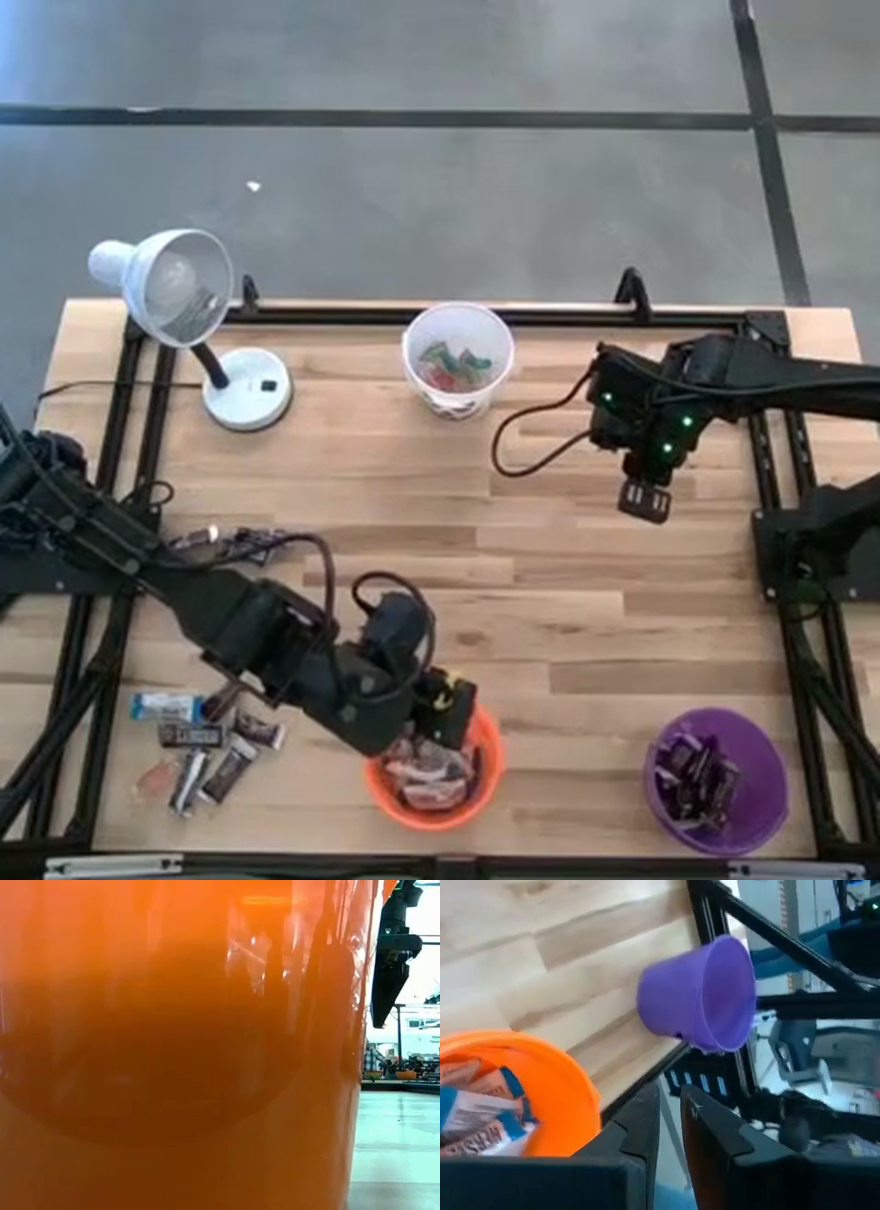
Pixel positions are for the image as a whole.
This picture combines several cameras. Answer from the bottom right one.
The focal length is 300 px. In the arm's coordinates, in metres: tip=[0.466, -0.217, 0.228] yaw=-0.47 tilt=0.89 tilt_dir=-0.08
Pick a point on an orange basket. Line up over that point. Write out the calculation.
Orange basket: pixel (570, 1078)
Spot straight below the gripper: (478, 1064)
Gap right in the image ~ 0.044 m
Gap up in the image ~ -0.010 m
Image right, in the arm's axes = (cos(yaw), sin(yaw)) = (cos(-0.47), sin(-0.47)) = (0.892, -0.453)
Image up, in the arm's axes = (-sin(yaw), cos(yaw)) = (0.453, 0.892)
Move = gap right * image right + gap up * image up = 0.044 * (0.892, -0.453) + (-0.010) * (0.453, 0.892) = (0.035, -0.029) m
Target = tip + move = (0.466, -0.217) + (0.035, -0.029) = (0.501, -0.246) m
Length of the move = sqrt(0.035**2 + (-0.029)**2) = 0.045 m
Lined up to begin with (within 0.02 m)? 0.045 >= 0.02, so no
